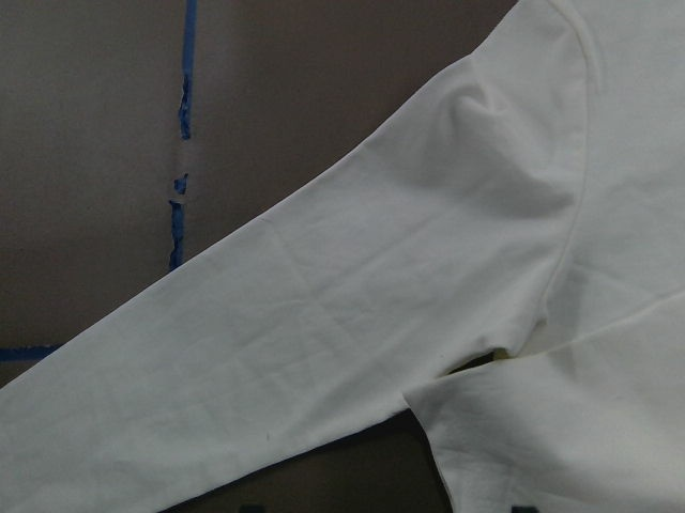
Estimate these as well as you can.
Looking at this photo, is the surface at [293, 355] or the surface at [623, 270] farther from where the picture was taken? Use a full sentence.
In terms of distance to the camera, between the surface at [293, 355] and the surface at [623, 270] the larger belongs to the surface at [293, 355].
What depth would a depth sensor at the camera report for the surface at [346, 321]? Use a full sentence.
The camera sees the surface at [346, 321] at a depth of 27.8 centimetres.
which is deeper the surface at [473, 494] or the surface at [204, 316]
Use a full sentence.
Between the surface at [473, 494] and the surface at [204, 316], the object deeper in the scene is the surface at [204, 316].
What depth would a depth sensor at the camera report for the surface at [481, 121]? Use a full sentence.
Judging by eye, the surface at [481, 121] is 28.3 centimetres from the camera.
Tell me how far it is between the surface at [623, 270] and the surface at [204, 316]. Use a full sentence.
The estimated distance from the surface at [204, 316] to the surface at [623, 270] is 23.3 centimetres.
How far is it from the surface at [49, 466] over to the surface at [481, 121]? Use a full sentence.
Between the surface at [49, 466] and the surface at [481, 121], the distance is 34.1 centimetres.
Depth estimate for the surface at [49, 466], please. Use a full sentence.
The distance from the camera to the surface at [49, 466] is 31.4 centimetres.
